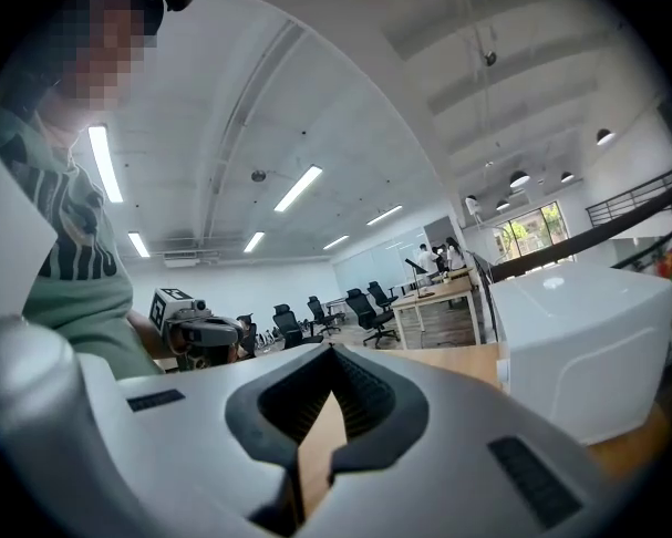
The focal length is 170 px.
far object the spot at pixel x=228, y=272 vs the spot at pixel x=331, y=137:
spot at pixel x=228, y=272
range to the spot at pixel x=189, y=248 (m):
3.7
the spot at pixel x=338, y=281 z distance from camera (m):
6.7
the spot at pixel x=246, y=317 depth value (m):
2.2
